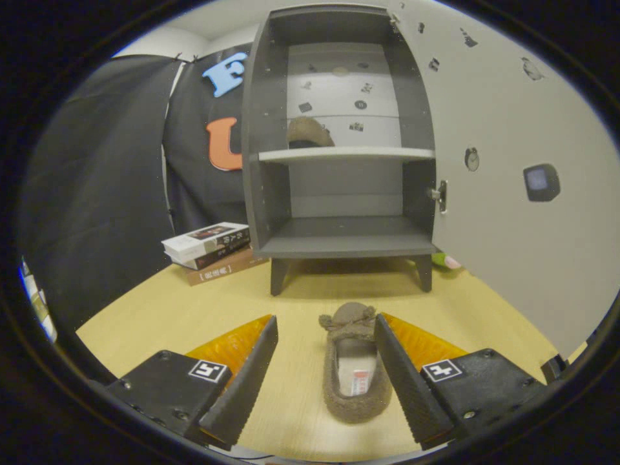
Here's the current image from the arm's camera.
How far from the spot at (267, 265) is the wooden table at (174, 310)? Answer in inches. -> 12.4 in.
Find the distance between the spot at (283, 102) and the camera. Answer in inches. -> 19.9 in.
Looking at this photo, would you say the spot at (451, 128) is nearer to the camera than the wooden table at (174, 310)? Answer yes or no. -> Yes.
